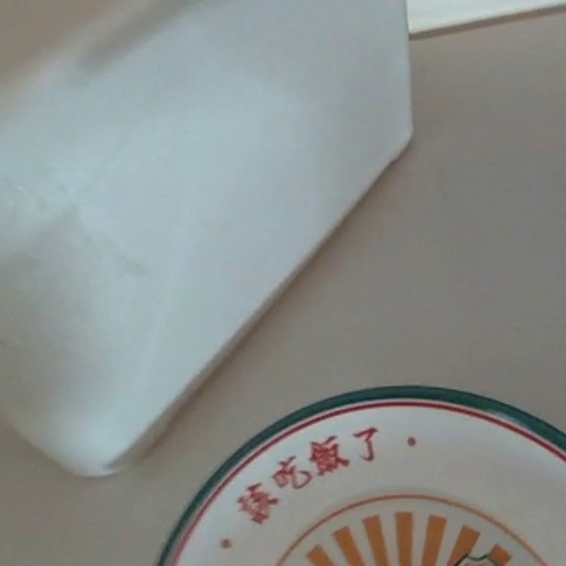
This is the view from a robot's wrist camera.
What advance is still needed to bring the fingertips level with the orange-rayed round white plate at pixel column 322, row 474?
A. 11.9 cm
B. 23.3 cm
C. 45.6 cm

A

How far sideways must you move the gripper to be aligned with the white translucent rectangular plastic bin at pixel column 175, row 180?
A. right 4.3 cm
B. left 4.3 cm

B

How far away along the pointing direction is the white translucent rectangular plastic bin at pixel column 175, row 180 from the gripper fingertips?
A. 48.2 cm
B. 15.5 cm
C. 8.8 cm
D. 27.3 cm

B

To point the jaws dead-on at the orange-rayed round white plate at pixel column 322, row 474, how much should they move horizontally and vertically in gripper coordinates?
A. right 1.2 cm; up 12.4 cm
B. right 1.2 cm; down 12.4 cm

B

